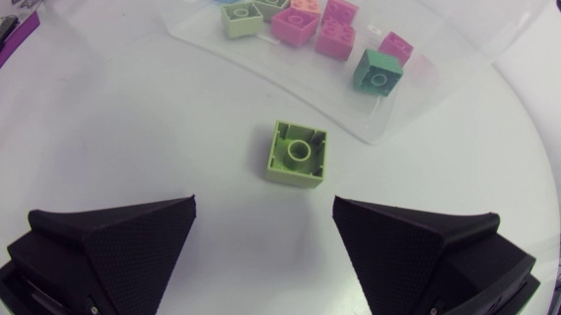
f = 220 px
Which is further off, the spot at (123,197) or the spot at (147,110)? The spot at (147,110)
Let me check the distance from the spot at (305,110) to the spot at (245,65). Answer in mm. 63 millimeters
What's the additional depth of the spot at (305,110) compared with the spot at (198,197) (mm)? 35 millimeters
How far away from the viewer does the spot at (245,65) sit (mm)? 173 millimeters
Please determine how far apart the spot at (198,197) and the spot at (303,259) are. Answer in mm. 73 millimeters
